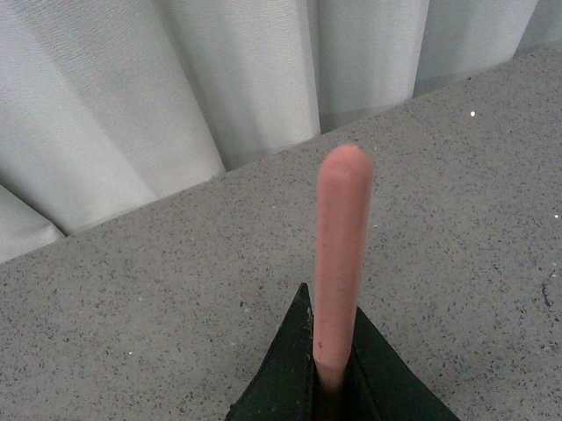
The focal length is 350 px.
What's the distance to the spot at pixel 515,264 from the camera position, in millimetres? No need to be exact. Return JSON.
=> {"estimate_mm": 254}
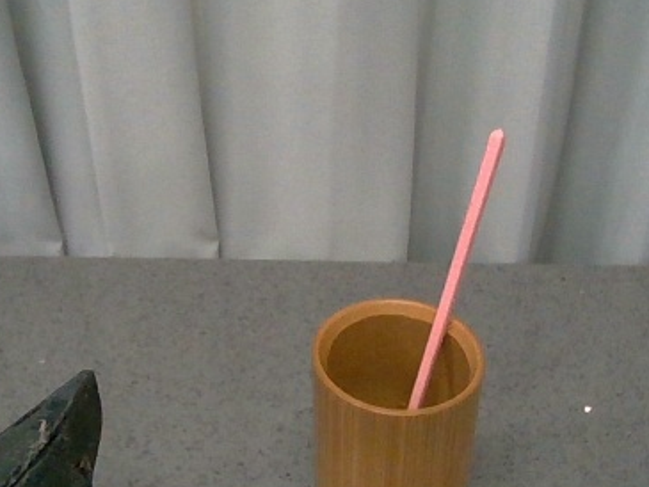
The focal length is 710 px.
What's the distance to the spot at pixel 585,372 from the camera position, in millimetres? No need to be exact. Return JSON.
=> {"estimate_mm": 514}
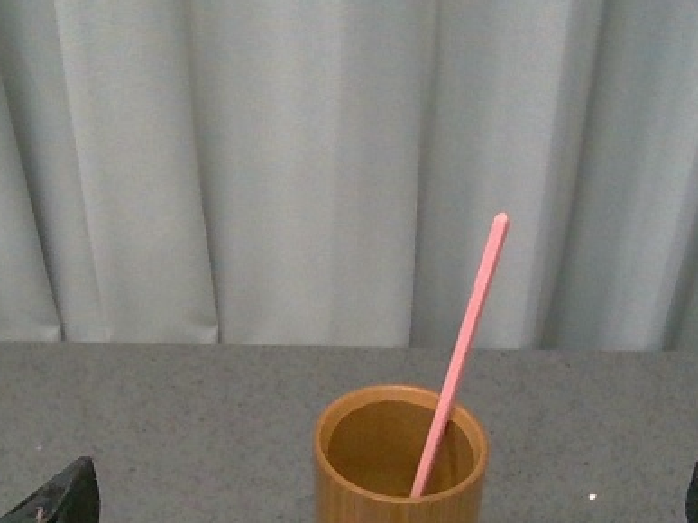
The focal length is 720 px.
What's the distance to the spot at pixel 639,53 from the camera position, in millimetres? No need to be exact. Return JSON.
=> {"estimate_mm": 576}
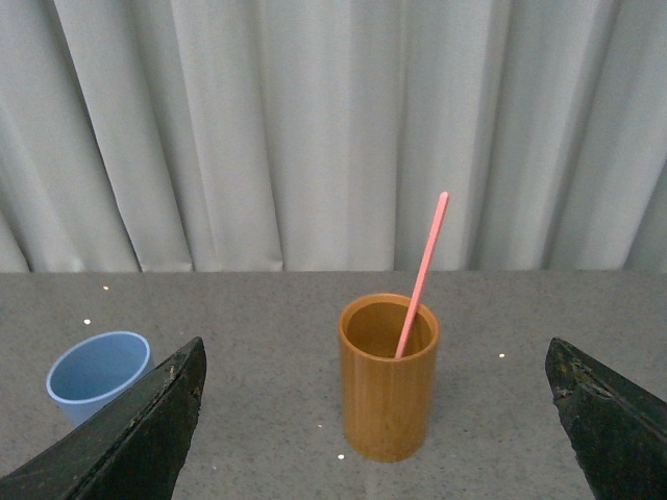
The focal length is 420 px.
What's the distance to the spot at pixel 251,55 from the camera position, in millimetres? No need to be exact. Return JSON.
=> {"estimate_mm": 492}
